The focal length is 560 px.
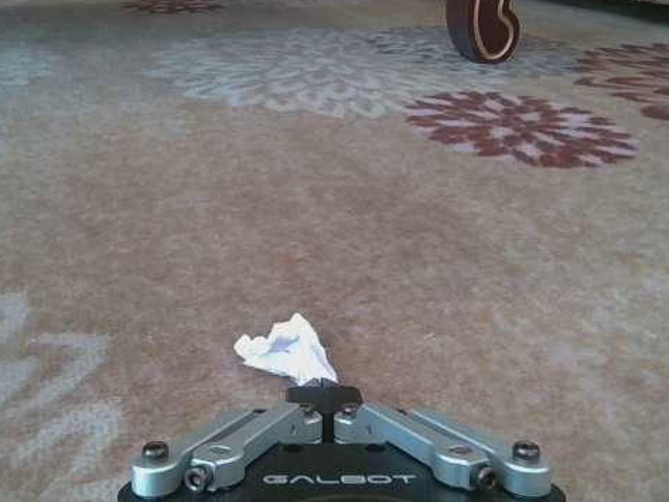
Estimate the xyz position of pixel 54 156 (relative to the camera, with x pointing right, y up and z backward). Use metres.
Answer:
(-0.223, 0.076, -0.427)

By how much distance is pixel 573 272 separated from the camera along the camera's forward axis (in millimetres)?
331

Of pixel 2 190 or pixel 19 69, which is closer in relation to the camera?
pixel 2 190

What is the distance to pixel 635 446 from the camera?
0.22 m

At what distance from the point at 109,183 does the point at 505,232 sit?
27.7 cm

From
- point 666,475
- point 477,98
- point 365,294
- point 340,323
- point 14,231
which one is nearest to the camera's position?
point 666,475

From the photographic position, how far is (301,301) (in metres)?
0.29

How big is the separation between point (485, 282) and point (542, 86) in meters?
0.45

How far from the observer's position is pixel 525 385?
0.25 m

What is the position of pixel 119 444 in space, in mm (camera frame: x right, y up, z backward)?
(-82, -74, -203)

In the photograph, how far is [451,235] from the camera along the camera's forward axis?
0.36 meters

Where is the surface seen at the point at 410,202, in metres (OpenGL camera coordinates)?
(0.053, 0.033, -0.395)

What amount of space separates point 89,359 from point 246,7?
39.17 inches

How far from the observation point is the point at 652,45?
938mm

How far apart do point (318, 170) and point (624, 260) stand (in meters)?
0.22

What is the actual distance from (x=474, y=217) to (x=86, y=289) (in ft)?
0.81

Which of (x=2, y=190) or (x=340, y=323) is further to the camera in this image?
(x=2, y=190)

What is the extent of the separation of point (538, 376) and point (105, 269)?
228 mm

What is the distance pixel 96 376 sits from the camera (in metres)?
0.23

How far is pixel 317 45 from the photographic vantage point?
32.05 inches

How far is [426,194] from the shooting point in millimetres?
408

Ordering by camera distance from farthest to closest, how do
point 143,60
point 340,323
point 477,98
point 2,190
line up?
point 143,60, point 477,98, point 2,190, point 340,323
